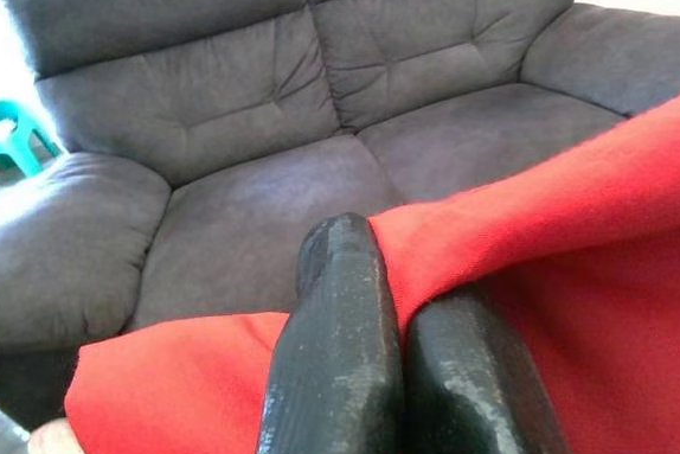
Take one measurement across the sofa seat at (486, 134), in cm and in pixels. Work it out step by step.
Real size ≈ 41.4 cm
Opposite edges: (384, 167), (587, 103)
Size in pixels = sqrt((587 - 384)^2 + (167 - 103)^2) = 213 px
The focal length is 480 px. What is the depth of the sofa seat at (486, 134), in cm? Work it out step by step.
Depth = focal length * real size / size in pixels = 480 * 41.4 / 213 = 93.3 cm
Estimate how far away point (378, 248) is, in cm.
7.2
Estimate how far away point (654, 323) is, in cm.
7.7
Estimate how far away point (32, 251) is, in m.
0.73
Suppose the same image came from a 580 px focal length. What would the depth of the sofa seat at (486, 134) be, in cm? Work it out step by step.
Depth = focal length * real size / size in pixels = 580 * 41.4 / 213 = 112.7 cm
